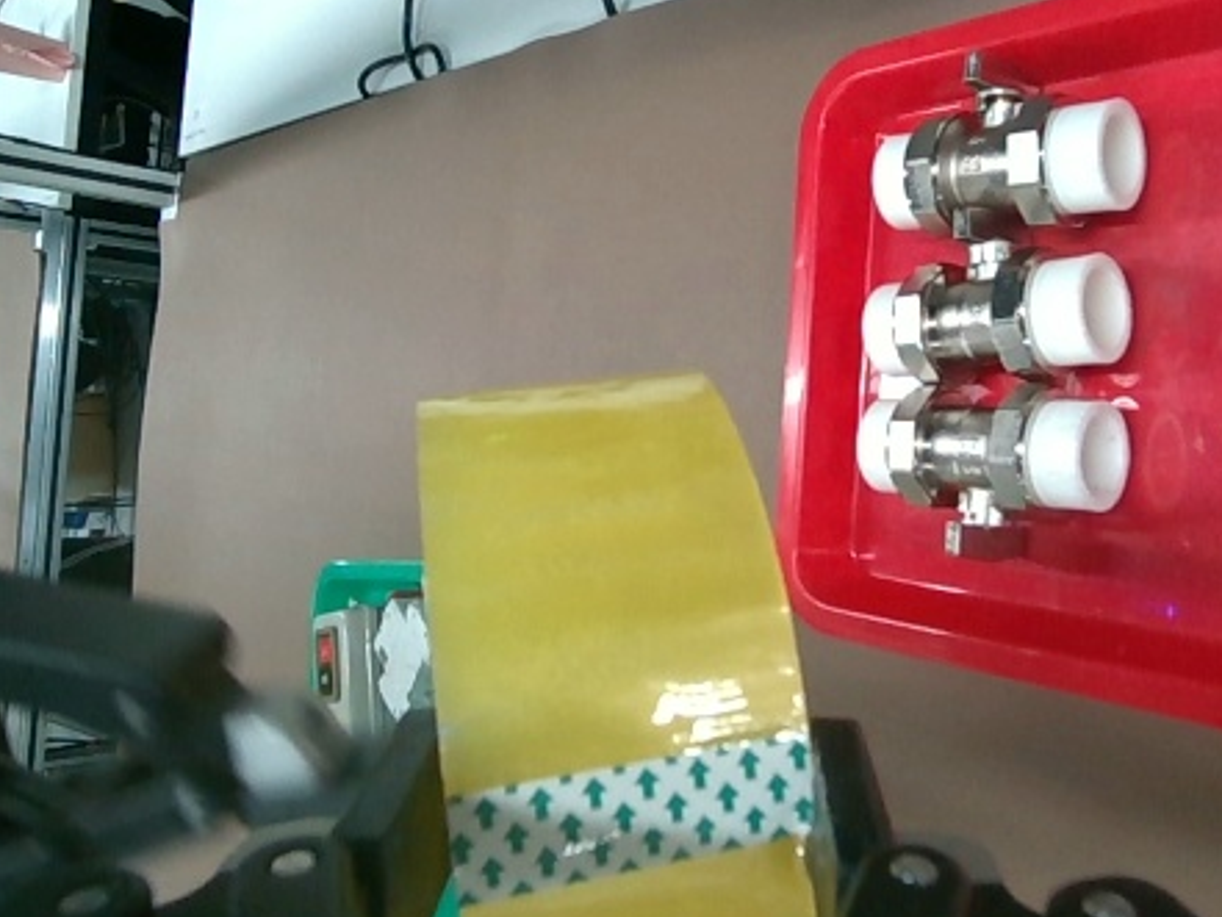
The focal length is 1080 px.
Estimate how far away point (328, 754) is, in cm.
24.2
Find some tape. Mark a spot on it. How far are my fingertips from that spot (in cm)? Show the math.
Where the fingertips would meet: at (640, 774), depth ≈ 16.4 cm
Tape: at (622, 671), depth ≈ 13.5 cm
Ahead = object depth - fingertip depth = 13.5 - 16.4 = -2.9 cm
Right of the fingertips ≈ 0.0 cm
Down from the fingertips ≈ -2.3 cm
Distance = sqrt(ahead^2 + right^2 + down^2) = sqrt((-2.9)^2 + 0.0^2 + (-2.3)^2) = 3.7 cm
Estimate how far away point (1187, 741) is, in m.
0.384
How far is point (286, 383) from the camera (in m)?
0.983
